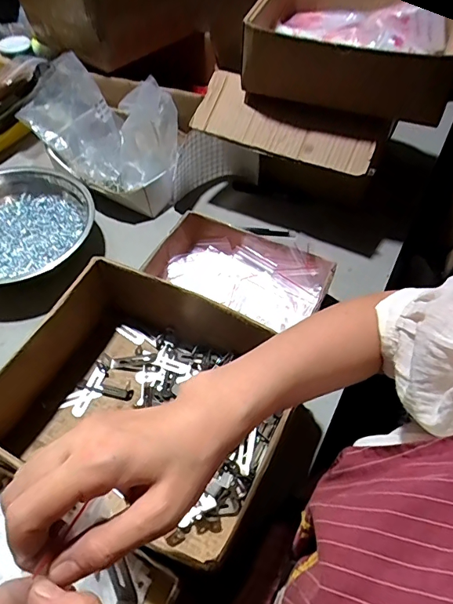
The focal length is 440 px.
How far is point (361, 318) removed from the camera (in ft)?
1.26

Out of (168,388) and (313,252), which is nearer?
(168,388)

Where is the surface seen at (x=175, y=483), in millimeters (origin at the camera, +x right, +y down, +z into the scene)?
(-28, 99, 238)

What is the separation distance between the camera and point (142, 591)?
44.9 cm

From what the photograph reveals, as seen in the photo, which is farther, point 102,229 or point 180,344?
point 102,229

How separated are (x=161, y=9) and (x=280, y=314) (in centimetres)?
59.5

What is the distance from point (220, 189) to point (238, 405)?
613mm

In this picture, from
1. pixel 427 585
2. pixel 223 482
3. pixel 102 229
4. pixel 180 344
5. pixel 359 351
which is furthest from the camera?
pixel 102 229

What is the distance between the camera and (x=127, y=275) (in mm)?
569

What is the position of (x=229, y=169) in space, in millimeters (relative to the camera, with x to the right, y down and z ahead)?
(5, -263, 871)

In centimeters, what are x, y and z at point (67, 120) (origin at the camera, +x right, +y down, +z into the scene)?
(-28.0, -32.0, 77.0)

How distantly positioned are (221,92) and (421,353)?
0.54 metres

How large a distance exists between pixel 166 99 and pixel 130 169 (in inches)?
5.39

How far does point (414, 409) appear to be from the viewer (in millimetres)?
326

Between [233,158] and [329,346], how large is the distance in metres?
0.59

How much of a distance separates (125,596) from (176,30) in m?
0.90

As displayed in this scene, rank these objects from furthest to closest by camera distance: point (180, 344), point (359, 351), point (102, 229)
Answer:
1. point (102, 229)
2. point (180, 344)
3. point (359, 351)

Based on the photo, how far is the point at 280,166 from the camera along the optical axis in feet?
2.31

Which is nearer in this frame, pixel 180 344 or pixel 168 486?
pixel 168 486

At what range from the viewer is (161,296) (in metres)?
0.57

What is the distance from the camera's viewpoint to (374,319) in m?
0.38

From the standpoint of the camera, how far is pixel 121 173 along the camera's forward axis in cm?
78.0

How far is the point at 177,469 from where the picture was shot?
0.793ft
